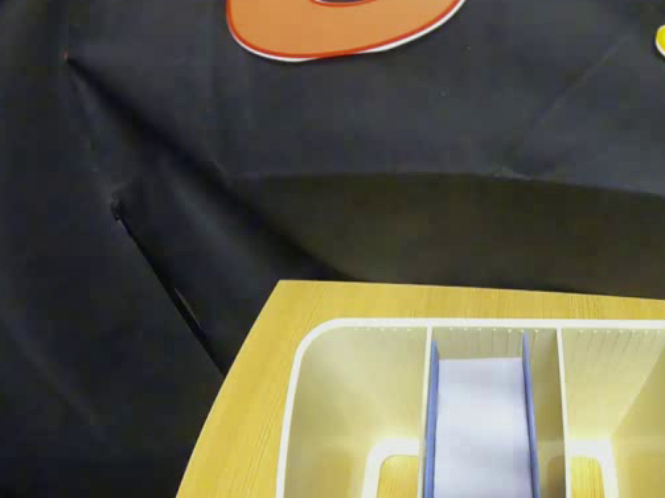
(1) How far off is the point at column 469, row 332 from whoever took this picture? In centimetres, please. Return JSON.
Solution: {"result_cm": 22.5}
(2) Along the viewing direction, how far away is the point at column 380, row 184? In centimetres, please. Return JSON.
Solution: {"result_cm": 45.1}
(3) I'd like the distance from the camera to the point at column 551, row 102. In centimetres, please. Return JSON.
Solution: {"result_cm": 33.6}
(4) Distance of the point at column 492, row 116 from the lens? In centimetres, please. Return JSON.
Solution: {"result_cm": 36.8}
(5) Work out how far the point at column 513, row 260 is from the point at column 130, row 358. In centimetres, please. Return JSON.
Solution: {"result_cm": 62.3}
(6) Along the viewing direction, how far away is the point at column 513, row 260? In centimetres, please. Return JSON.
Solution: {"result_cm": 45.0}
